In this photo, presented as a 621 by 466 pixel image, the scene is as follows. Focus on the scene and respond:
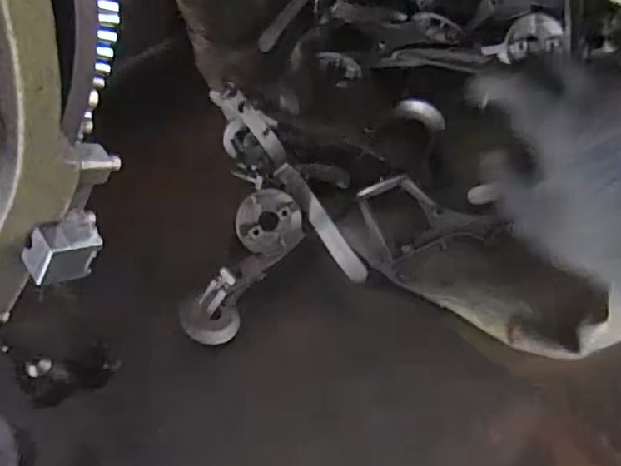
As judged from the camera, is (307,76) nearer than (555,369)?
No

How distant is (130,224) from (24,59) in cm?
38.9

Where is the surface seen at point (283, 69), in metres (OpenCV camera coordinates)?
(-0.024, -0.145, 0.490)

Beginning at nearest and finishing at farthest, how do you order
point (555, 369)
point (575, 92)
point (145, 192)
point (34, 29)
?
point (34, 29), point (575, 92), point (555, 369), point (145, 192)

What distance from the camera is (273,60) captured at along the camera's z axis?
503mm

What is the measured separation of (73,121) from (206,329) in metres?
0.209

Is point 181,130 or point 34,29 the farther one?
point 181,130

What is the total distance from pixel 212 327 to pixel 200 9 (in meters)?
0.291

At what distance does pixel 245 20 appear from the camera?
1.742 feet

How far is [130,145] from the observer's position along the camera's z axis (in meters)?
0.513

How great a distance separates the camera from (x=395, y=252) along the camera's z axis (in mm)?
399

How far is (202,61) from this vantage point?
0.491 metres

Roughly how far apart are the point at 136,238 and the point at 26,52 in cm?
39.6

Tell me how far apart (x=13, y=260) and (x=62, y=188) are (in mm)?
42

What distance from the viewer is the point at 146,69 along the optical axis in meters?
0.501

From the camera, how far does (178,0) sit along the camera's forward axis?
1.569 ft

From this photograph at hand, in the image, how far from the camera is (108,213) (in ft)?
1.671

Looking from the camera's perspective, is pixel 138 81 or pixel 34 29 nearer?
pixel 34 29

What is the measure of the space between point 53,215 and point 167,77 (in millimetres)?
350

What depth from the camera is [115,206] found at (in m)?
0.512

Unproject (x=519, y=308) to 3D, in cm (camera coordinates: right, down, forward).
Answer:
(13.9, 5.0, 37.5)

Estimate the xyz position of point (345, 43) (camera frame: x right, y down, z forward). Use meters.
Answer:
(0.029, -0.161, 0.470)

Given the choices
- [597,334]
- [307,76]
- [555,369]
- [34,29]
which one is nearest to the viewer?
[34,29]
